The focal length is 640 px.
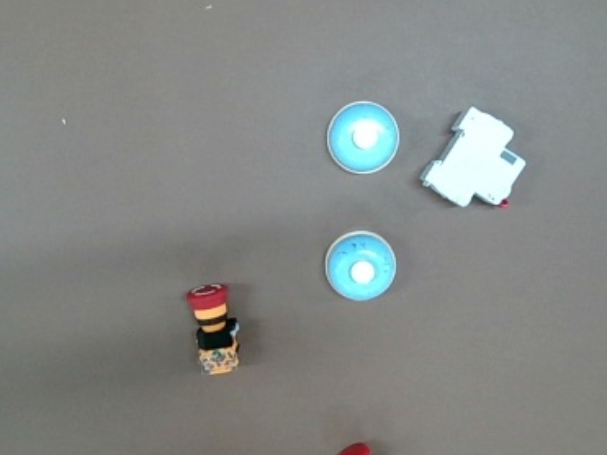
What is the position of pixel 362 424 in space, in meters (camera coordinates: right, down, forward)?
(0.056, 0.189, 0.601)

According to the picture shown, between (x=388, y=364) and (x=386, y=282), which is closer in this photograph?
(x=386, y=282)

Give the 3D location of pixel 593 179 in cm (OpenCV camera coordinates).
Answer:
(26.2, -4.3, 56.9)

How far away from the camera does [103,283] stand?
59.3 cm

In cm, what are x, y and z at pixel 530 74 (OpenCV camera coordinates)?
(20.2, -13.6, 56.1)

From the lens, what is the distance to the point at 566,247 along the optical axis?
0.576m

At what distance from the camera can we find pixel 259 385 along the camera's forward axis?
0.600m

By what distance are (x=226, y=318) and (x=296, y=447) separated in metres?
0.147

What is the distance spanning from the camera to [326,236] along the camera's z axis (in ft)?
1.915

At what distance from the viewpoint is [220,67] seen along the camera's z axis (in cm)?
57.0

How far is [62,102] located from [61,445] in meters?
0.329

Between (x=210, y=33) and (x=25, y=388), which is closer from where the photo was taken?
(x=210, y=33)

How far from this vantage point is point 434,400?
596 millimetres

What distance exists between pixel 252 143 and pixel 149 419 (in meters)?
0.282

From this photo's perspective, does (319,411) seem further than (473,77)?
Yes

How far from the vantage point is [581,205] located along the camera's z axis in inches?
22.51

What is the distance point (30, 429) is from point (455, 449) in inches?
16.24

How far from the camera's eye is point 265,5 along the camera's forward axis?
0.563 m

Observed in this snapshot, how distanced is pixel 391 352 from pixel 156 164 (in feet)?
0.917

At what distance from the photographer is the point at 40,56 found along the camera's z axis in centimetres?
57.3

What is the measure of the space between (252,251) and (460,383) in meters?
0.232
